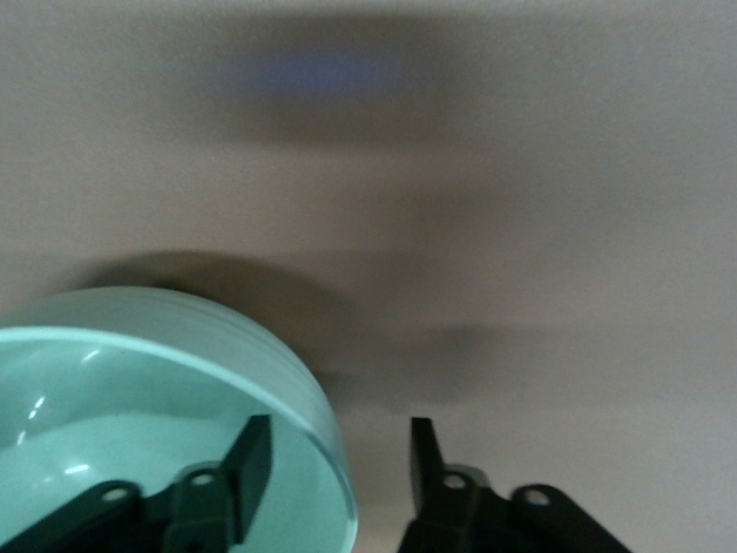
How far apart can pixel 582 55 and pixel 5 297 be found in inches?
8.01

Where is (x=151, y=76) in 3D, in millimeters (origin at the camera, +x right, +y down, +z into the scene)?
(-61, -56, 127)

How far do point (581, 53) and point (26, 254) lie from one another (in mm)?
185

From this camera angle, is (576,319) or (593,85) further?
(576,319)

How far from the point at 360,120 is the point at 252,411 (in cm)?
11.3

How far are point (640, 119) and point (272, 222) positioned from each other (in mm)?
116

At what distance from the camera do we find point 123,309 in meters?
0.109

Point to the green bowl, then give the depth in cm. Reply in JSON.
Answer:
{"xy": [136, 429], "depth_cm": 17.3}

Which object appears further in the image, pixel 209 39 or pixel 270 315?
pixel 270 315

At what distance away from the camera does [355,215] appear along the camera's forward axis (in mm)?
146

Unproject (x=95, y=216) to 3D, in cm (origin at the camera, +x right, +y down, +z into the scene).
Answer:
(-8.8, -1.9, 14.6)

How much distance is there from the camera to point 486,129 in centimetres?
13.4

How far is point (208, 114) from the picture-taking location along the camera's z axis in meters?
0.131

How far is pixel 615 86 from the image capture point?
0.128 meters

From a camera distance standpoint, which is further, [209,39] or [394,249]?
[394,249]

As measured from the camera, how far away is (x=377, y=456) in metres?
0.200

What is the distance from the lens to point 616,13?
11.9 cm

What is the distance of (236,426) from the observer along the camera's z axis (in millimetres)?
176
